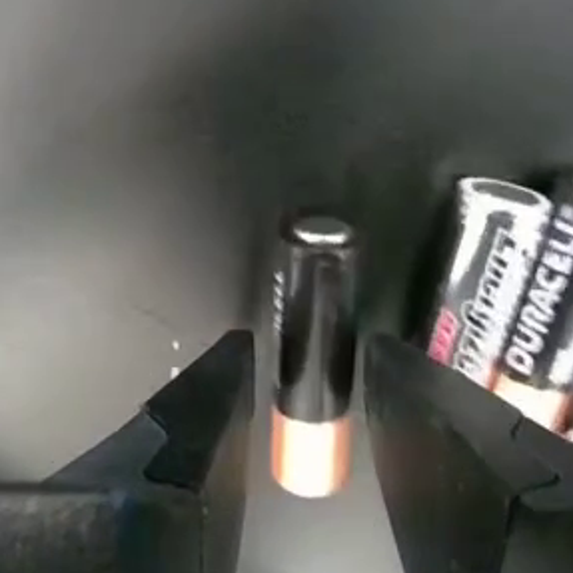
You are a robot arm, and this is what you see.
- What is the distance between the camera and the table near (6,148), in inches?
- 4 inches
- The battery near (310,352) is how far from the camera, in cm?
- 10 centimetres
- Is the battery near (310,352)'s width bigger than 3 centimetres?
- no
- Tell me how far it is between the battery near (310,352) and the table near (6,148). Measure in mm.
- 59 millimetres
